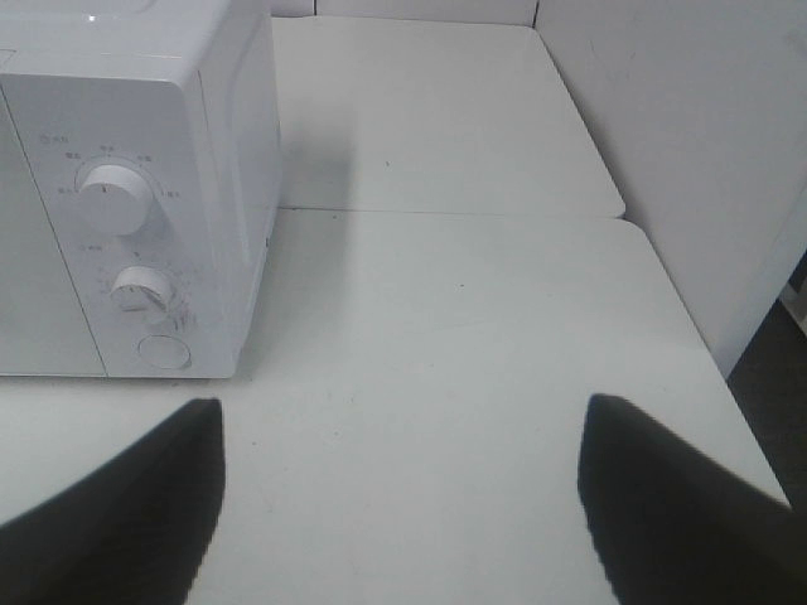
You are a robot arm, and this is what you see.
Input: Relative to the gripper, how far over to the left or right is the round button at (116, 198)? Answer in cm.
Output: left by 15.2 centimeters
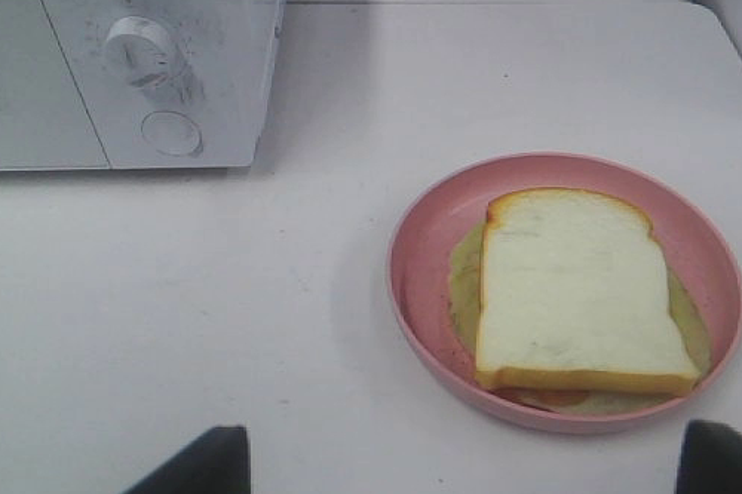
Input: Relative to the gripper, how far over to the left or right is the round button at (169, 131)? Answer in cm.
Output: left by 18.0 centimeters
